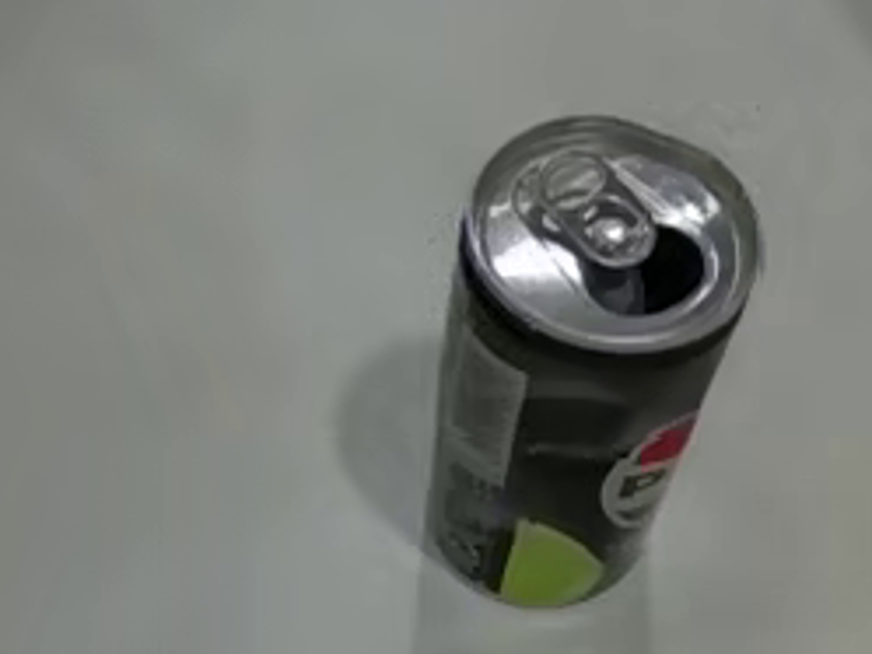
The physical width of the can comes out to 1.9 inches.
